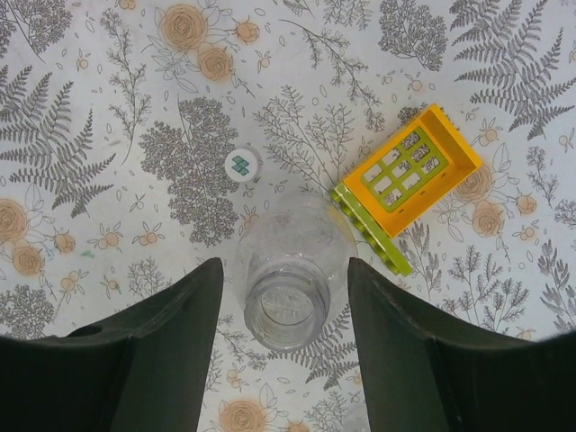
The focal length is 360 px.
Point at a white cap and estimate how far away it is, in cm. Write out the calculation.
Position in the image: (240, 164)
Edges: (241, 148), (241, 182)
Span in pixels = 182 - 148 = 34 px
Actual span ~ 2.9 cm
Distance from the camera = focal length * actual span / span in pixels = 360 * 2.9 / 34 = 30.7 cm
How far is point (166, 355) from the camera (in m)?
0.08
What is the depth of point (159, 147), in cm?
31.5
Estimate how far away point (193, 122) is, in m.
0.31
